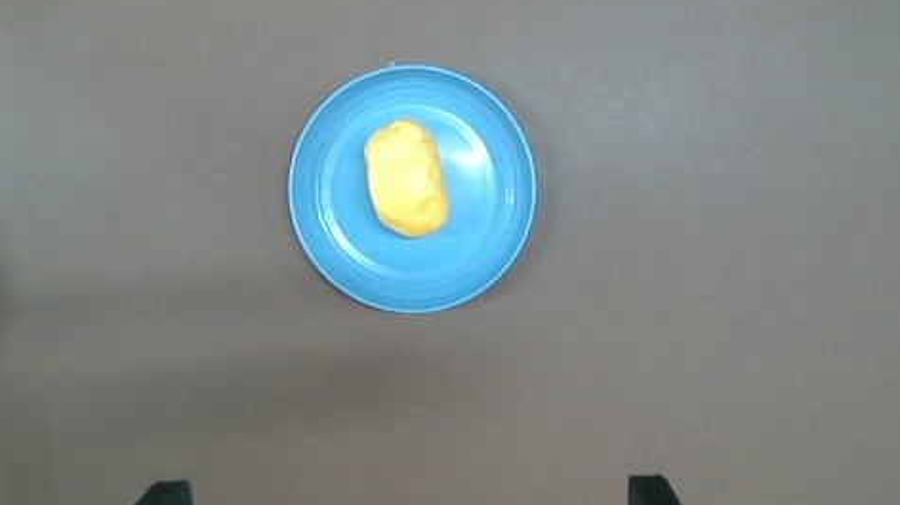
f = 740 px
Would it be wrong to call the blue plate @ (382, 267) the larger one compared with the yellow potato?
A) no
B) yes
A

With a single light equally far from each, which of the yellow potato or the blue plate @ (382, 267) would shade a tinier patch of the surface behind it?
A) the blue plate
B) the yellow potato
B

